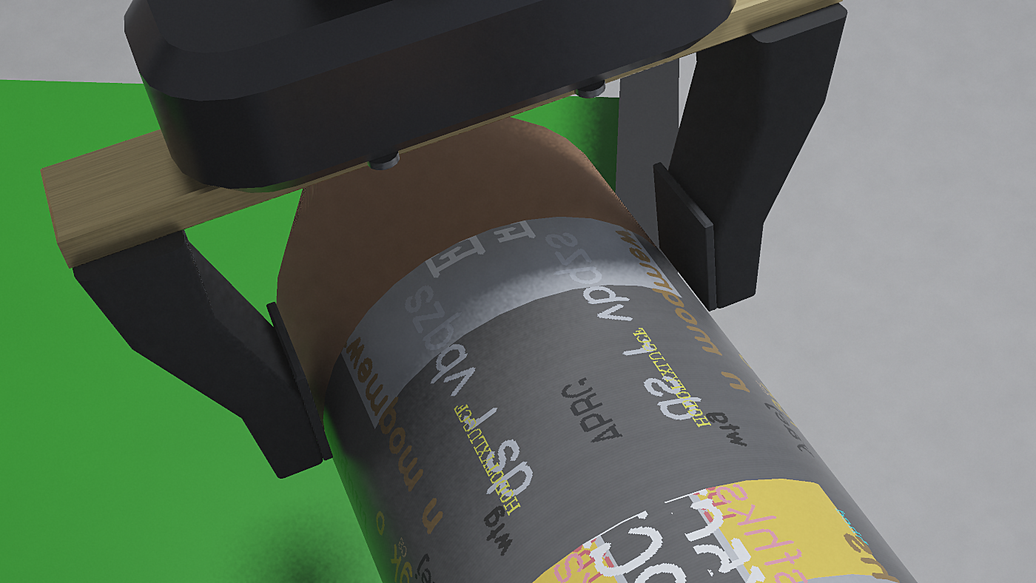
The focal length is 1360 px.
Prompt: Which one is more in the foreground, the surface at 590,203 or the surface at 358,551?
Response: Between the surface at 590,203 and the surface at 358,551, the one that comes first in depth is the surface at 590,203.

Prompt: Which one is more in the foreground, the surface at 511,548 or the surface at 984,492?
Response: Between the surface at 511,548 and the surface at 984,492, the one that comes first in depth is the surface at 511,548.

Prompt: Which one is more in the foreground, the surface at 730,460 or the surface at 895,185?
Response: Between the surface at 730,460 and the surface at 895,185, the one that comes first in depth is the surface at 730,460.

